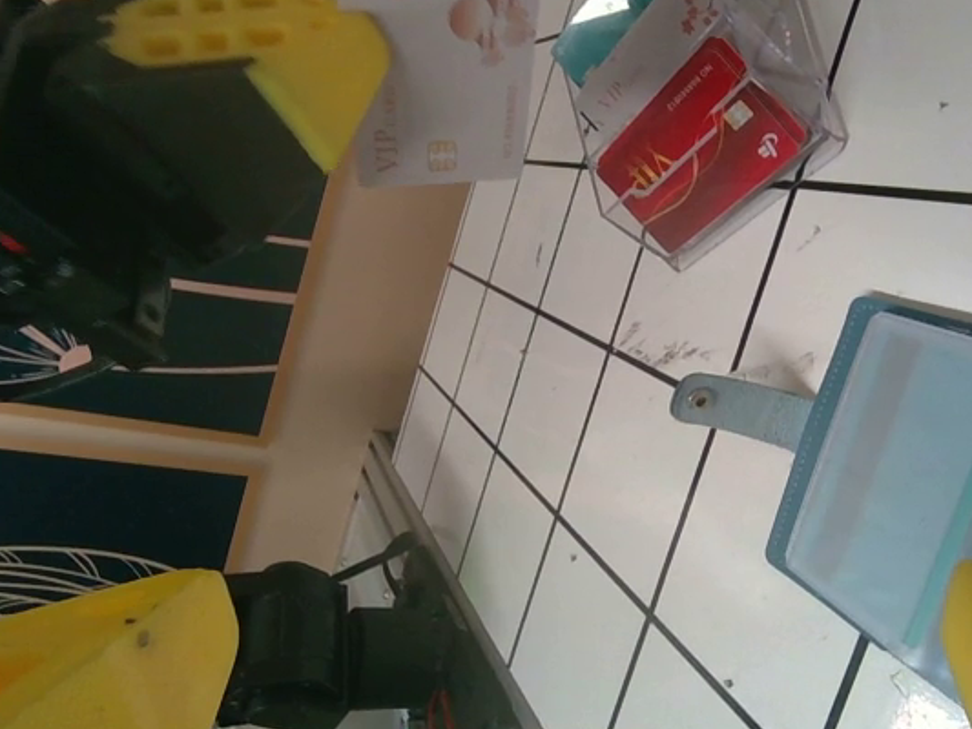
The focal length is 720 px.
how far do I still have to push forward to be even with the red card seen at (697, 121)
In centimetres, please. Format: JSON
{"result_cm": 24.5}
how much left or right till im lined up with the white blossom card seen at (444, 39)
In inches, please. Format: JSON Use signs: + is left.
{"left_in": 1.5}
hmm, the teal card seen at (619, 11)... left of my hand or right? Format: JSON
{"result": "right"}
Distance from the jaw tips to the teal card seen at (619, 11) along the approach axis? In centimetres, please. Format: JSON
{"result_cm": 29.6}
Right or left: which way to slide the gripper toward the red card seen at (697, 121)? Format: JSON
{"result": "right"}
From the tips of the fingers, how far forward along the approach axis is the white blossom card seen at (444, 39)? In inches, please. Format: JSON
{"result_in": 5.8}
